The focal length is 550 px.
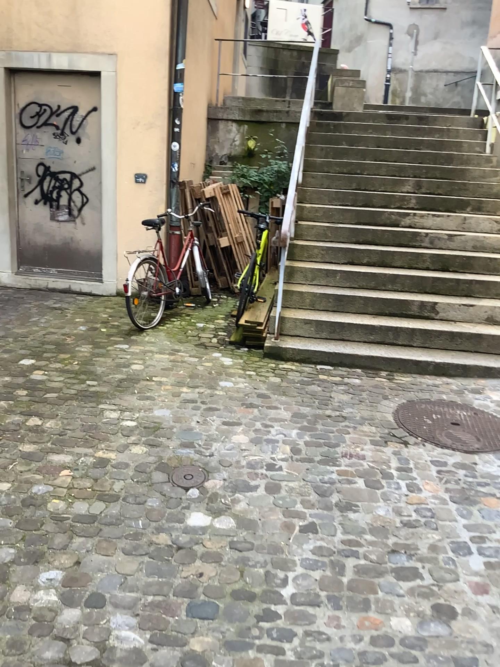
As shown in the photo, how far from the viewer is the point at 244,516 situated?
244 centimetres

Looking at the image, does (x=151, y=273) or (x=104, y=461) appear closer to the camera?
(x=104, y=461)

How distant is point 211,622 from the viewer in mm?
1881

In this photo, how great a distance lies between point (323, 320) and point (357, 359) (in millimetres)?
480

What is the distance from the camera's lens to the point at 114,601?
1943mm

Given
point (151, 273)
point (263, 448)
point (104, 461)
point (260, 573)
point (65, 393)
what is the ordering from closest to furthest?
point (260, 573) < point (104, 461) < point (263, 448) < point (65, 393) < point (151, 273)

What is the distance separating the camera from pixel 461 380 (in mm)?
4125

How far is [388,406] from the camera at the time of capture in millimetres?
3666

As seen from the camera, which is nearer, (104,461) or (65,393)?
(104,461)

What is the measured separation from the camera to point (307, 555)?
221 centimetres

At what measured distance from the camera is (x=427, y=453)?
121 inches

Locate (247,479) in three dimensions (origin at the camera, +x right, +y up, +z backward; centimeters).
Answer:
(-1, -75, -271)

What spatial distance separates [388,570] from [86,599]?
1127 mm

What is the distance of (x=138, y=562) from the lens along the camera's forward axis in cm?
213

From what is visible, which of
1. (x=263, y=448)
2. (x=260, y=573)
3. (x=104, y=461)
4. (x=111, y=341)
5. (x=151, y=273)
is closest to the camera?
(x=260, y=573)

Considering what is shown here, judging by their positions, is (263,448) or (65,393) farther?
(65,393)

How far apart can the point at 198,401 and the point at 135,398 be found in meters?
0.40

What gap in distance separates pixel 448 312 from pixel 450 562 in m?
2.85

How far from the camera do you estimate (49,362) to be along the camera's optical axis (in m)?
4.02

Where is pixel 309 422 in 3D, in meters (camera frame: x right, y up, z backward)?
(0.37, -0.58, -3.35)

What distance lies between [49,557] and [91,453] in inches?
30.2

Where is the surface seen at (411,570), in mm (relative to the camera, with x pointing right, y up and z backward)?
(629, -946, -2143)

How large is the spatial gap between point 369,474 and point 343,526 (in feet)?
1.57
